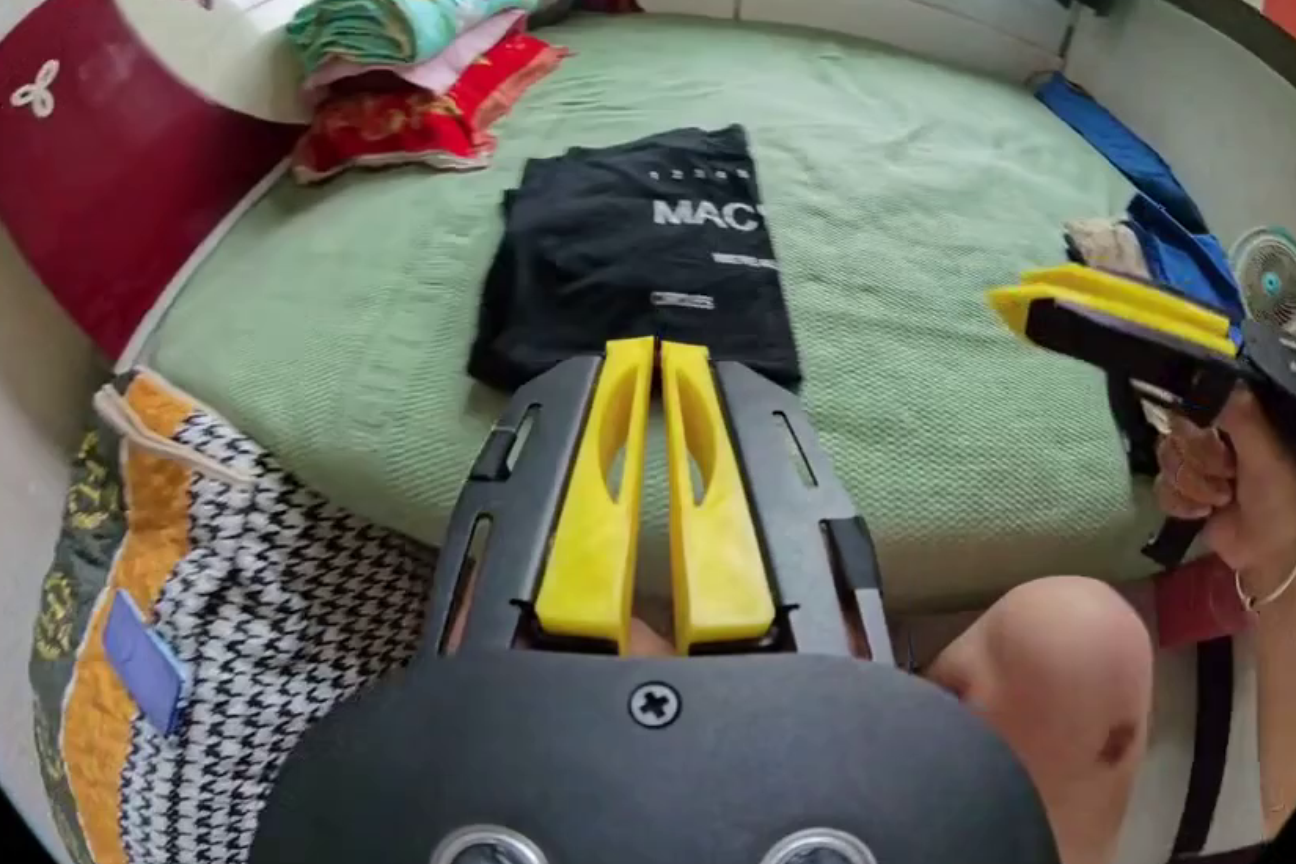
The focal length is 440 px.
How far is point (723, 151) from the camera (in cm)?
54.1
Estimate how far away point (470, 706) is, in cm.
4.6
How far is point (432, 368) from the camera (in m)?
0.428
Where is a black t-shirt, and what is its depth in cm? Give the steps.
Pixel: (665, 236)
Endpoints: (495, 259), (773, 255)
Apparent size = √((773 − 495)² + (259 − 255)²) = 278 px
True size ≈ 30.8 cm
Distance = focal length × true size ÷ apparent size = 440 × 30.8 ÷ 278 = 48.7 cm
